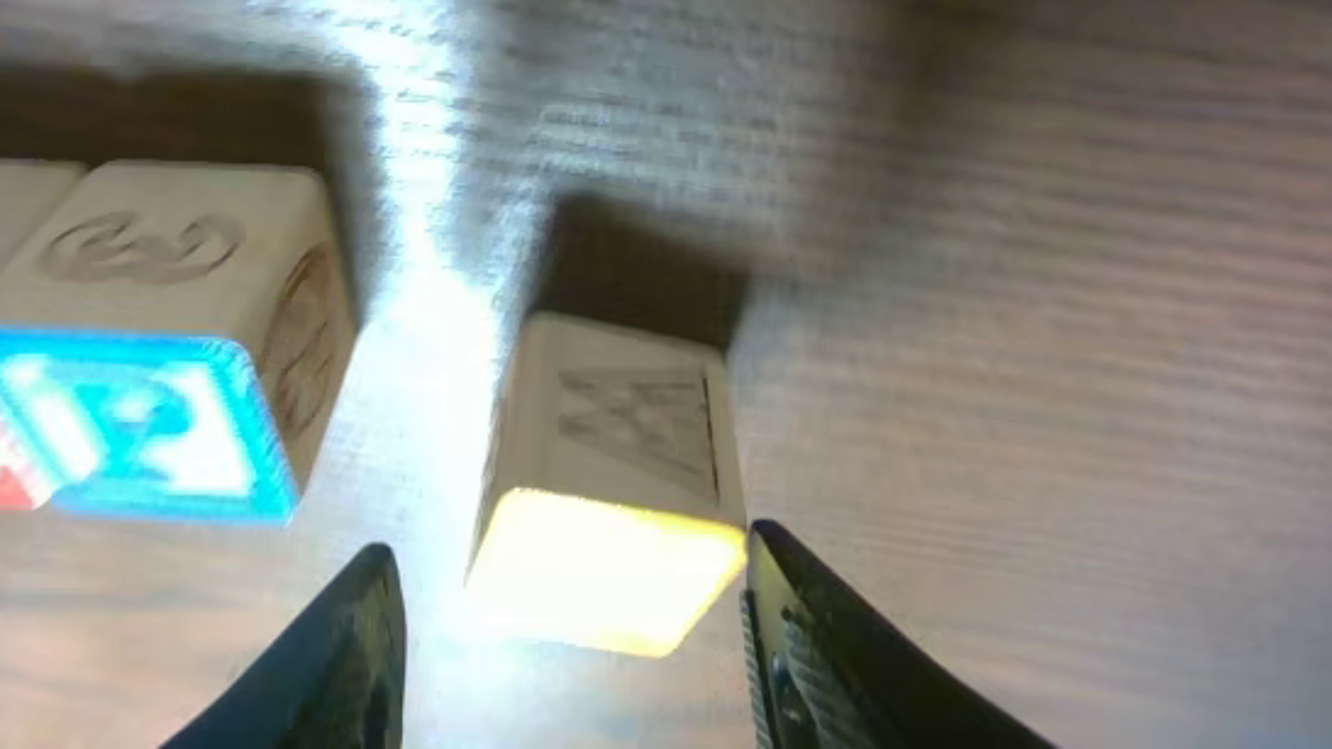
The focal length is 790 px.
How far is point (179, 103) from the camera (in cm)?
9.3
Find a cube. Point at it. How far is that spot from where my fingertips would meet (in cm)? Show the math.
Where the fingertips would meet: pixel (549, 597), depth ~ 9.5 cm
Cube: pixel (611, 518), depth ~ 9.0 cm
Forward = object depth - fingertip depth = 9.0 - 9.5 = -0.5 cm
Right of the fingertips ~ 0.7 cm
Down from the fingertips ~ -1.1 cm
Distance = sqrt(forward**2 + right**2 + down**2) = sqrt((-0.5)**2 + 0.7**2 + (-1.1)**2) = 1.4 cm
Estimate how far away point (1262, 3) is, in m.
0.077
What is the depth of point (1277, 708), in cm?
17.3
